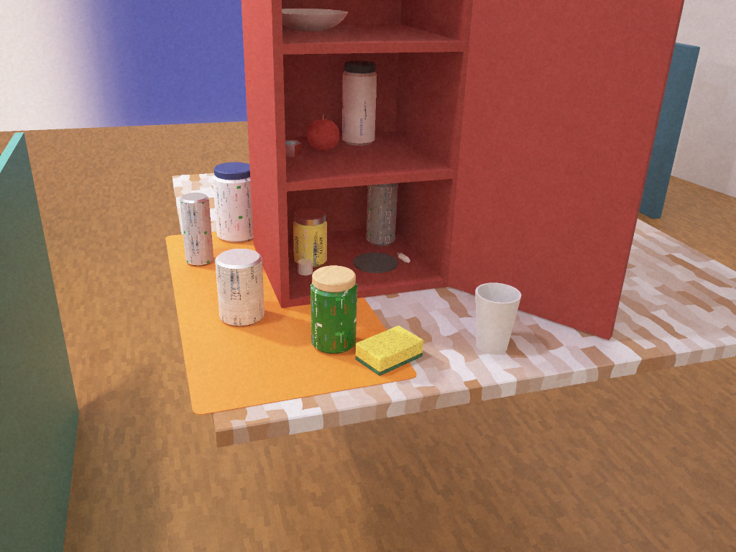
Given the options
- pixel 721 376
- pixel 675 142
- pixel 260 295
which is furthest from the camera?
pixel 675 142

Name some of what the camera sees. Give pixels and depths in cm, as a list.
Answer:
- nut (293, 148): 118.2 cm

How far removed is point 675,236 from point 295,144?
2875mm

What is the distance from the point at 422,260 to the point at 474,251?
155mm

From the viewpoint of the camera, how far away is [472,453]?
1.915 metres

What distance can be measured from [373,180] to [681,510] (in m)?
1.281

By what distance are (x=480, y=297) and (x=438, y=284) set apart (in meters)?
0.235

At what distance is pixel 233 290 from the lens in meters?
1.055

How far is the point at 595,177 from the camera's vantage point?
3.286 feet

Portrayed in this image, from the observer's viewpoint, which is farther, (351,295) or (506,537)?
(506,537)

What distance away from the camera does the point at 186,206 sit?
123.5 cm

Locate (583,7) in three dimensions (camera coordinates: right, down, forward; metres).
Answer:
(0.300, -0.374, 0.932)

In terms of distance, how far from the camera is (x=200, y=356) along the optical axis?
3.302ft

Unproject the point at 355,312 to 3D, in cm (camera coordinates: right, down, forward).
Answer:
(-1.9, 5.5, 101.0)

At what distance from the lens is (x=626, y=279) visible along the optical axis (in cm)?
129.5

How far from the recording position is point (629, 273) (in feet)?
4.328

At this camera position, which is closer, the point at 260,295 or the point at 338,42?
the point at 338,42

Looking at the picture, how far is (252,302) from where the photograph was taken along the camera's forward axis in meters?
1.074
